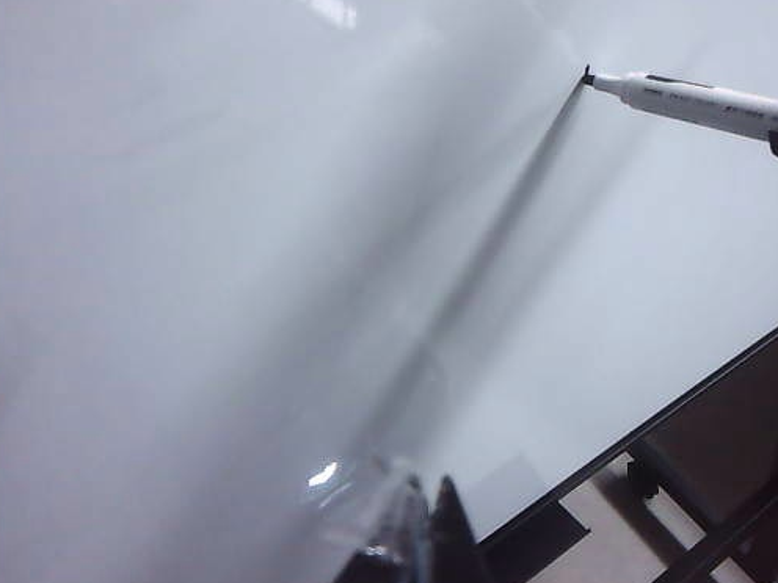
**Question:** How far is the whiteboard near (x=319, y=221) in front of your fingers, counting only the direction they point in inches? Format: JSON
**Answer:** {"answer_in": 6.5}

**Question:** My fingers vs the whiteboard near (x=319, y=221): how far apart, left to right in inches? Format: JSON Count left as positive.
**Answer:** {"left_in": 2.3}

